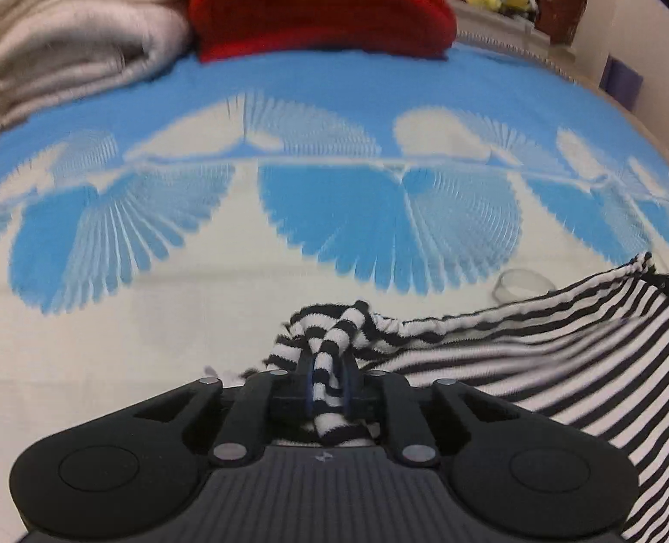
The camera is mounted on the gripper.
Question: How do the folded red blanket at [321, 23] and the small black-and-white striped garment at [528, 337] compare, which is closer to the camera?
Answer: The nearer one is the small black-and-white striped garment.

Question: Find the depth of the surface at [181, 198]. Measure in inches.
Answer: Depth: 10 in.

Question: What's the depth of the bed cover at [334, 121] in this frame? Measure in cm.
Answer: The bed cover at [334, 121] sits about 35 cm away.

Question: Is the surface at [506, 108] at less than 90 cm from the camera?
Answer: yep

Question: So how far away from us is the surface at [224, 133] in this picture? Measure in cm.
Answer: Estimated at 32 cm.

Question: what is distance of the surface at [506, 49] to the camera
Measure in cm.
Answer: 91 cm, roughly.

